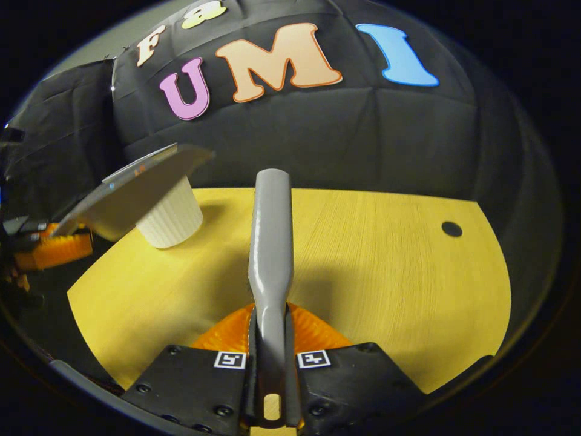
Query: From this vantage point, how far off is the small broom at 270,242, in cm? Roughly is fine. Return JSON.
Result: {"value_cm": 12}
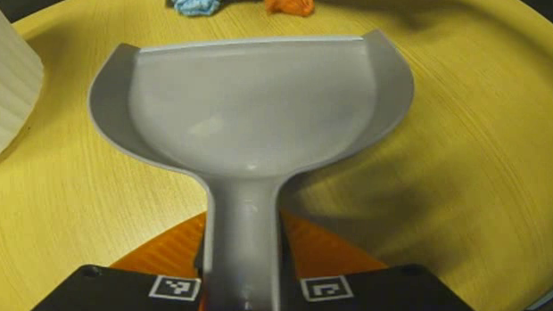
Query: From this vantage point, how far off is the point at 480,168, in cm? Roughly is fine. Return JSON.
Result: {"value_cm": 17}
